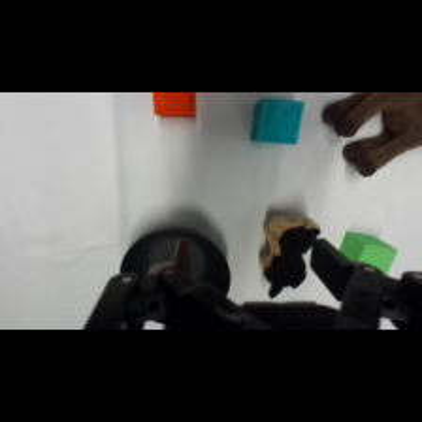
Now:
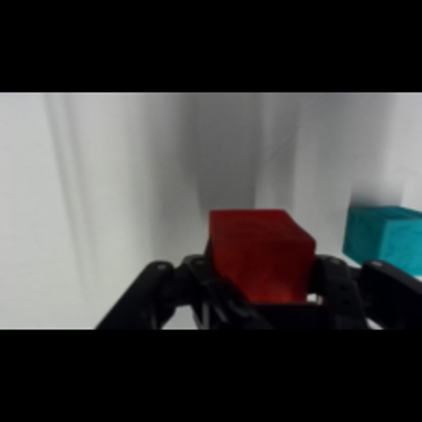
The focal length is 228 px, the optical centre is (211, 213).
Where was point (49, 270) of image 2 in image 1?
[42, 130]
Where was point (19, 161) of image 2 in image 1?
out of view
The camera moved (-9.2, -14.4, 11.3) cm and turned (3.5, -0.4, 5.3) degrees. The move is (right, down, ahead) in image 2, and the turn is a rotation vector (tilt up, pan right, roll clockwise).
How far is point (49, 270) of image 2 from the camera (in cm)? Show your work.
Same point in image 1: (42, 130)
Lens distortion: small
With the camera's turn undone = (42, 130) rotated by (-3.5, 0.4, -5.3) degrees = (41, 161)
Shift in y = 161 − 270 = -109 px
Pixels from centre = 161 − 213 = -52 px
Depth = (focal length × move down − pixels from centre × move ahead) / shift = (228 × (-14.4) − (-52) × 11.3) / (-109) = (-3283.2 − (-587.6)) / (-109) = -2695.6 / (-109) = 24.7 cm
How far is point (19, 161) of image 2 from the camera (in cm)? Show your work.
Same point in image 1: out of view, so can't triangulate
Estimated depth ≈ 21.9 cm
